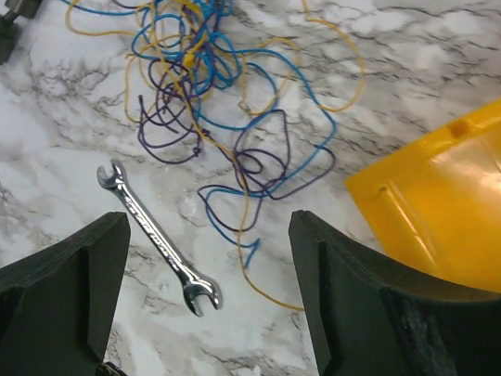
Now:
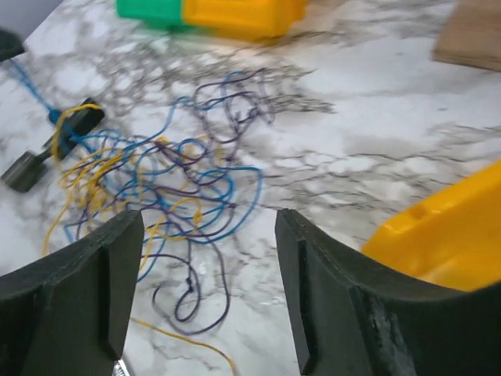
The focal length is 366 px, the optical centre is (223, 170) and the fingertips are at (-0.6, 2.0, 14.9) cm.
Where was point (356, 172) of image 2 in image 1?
[384, 32]
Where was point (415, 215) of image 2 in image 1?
[454, 132]
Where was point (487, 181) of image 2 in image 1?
out of view
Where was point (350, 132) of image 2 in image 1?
out of view
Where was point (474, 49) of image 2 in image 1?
out of view
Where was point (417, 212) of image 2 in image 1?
[458, 128]
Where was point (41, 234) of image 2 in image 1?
[42, 110]
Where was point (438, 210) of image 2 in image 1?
[482, 124]
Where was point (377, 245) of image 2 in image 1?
[407, 157]
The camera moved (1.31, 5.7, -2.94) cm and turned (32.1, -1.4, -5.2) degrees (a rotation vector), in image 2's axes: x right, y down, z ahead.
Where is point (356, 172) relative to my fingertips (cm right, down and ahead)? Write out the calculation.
In image 1: (384, 32)
Lens distortion: small
Without the rotation = (384, 32) rotated by (-32.1, 1.4, 5.2) degrees = (391, 259)
Parallax in y = 259 - 172 = 87 px
Pixels from centre = 259 - 170 = 89 px
Depth = (focal length · move down - pixels from centre · move ahead) / parallax = (366 · 5.7 - 89 · (-2.94)) / 87 = (2086.2 - (-261.66)) / 87 = 2347.86 / 87 = 27.0 cm
Right of the camera = (x - centre x) · depth / focal length = (356 - 223) · 27.0 / 366 = 9.8 cm
Down from the camera = (y - centre y) · depth / focal length = (172 - 170) · 27.0 / 366 = 0.1 cm
Offset = (right, down, depth) - fingertips = (9.8, 0.1, 27.0) - (-0.6, 2.0, 14.9) = (10.4, -1.9, 12.1) cm
Between the fingers? no
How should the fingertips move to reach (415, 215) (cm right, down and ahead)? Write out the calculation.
In image 1: (454, 132)
Lens distortion: small
Without the rotation = (454, 132) rotated by (-32.1, 1.4, 5.2) degrees = (490, 377)
Parallax in y = 377 - 215 = 162 px
Pixels from centre = 377 - 170 = 207 px
Depth = (focal length · move down - pixels from centre · move ahead) / parallax = (366 · 5.7 - 207 · (-2.94)) / 162 = (2086.2 - (-608.58)) / 162 = 2694.78 / 162 = 16.6 cm
Right of the camera = (x - centre x) · depth / focal length = (415 - 223) · 16.6 / 366 = 8.7 cm
Down from the camera = (y - centre y) · depth / focal length = (215 - 170) · 16.6 / 366 = 2.0 cm
Offset = (right, down, depth) - fingertips = (8.7, 2.0, 16.6) - (-0.6, 2.0, 14.9) = (9.3, 0.0, 1.7) cm
Between the fingers? no
